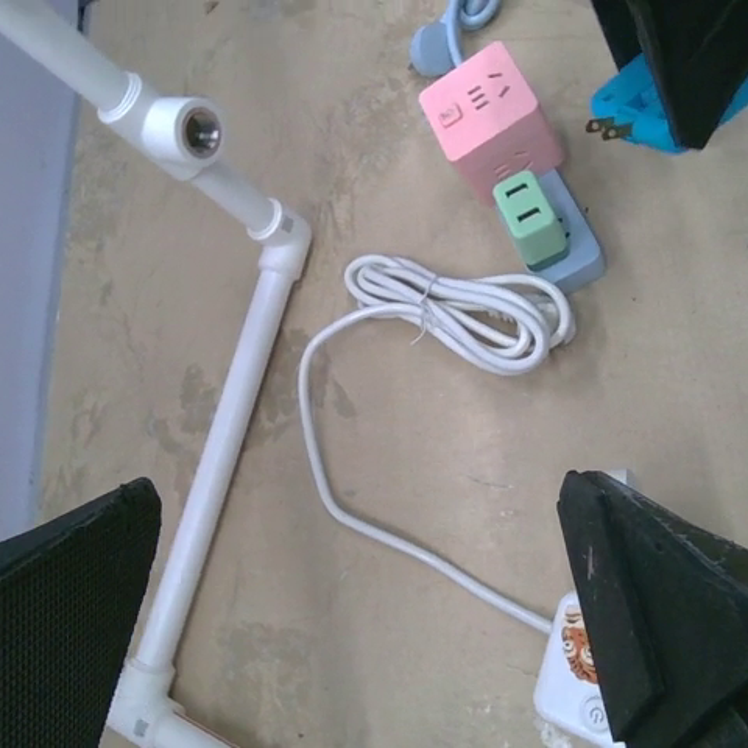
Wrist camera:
[request] Which direction, left or right, would you tug the green plug to get it nearer the middle of the image?
[A] right
[B] left
[reply] [B]
[request] From the camera's view, which way should the gripper move to get away from the green plug: right or left?
[A] left
[B] right
[reply] [A]
